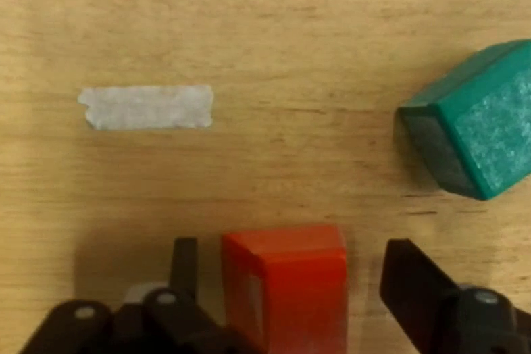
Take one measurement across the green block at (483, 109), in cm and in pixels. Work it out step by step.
True span ≈ 3.8 cm
Edges: (456, 67), (527, 176)
Span in the image = sqrt((527 - 456)^2 + (176 - 67)^2) = 130 px
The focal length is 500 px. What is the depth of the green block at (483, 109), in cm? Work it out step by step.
Distance = focal length * true span / span in the image = 500 * 3.8 / 130 = 14.6 cm
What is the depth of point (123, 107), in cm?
15.4
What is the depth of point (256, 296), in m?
0.141
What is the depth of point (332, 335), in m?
0.140
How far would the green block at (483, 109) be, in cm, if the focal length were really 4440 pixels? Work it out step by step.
Distance = focal length * true span / span in the image = 4440 * 3.8 / 130 = 129.8 cm
